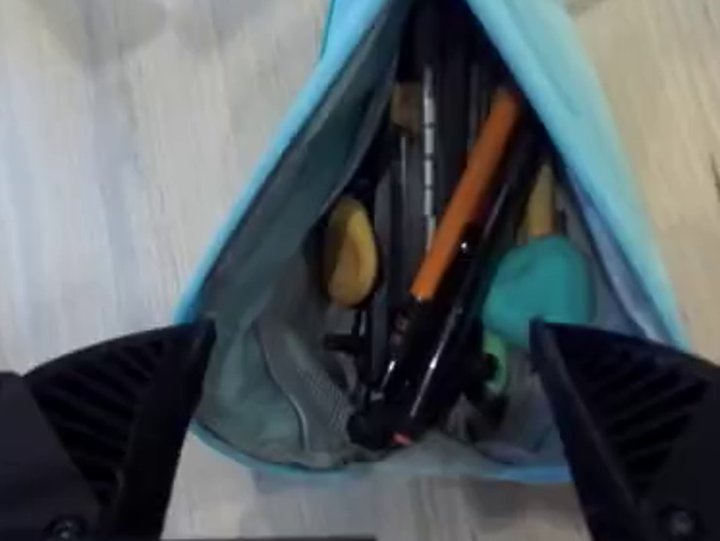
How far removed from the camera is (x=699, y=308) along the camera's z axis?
0.251 meters

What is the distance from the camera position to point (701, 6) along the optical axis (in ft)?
0.859

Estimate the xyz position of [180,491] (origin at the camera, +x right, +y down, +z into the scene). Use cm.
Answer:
(-7.5, 9.3, 29.7)

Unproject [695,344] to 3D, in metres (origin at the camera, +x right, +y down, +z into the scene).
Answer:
(0.120, 0.027, 0.250)

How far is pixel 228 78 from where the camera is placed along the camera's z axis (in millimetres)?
311

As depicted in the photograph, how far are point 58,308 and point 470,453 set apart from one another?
19.9cm

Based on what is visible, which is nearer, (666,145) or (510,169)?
(510,169)

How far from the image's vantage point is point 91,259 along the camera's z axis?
320 mm

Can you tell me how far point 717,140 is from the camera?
25.6 cm

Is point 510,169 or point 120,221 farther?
point 120,221

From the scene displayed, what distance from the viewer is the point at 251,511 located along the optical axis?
0.942 ft

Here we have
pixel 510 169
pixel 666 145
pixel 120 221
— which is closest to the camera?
pixel 510 169

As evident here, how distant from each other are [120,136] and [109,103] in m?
0.017

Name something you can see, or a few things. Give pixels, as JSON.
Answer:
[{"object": "bag", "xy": [255, 254]}]

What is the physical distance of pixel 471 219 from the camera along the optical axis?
0.763 feet

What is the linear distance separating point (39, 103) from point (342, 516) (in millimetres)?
236

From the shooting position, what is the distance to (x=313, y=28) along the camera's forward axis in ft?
0.992

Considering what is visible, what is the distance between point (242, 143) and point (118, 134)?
0.062 meters
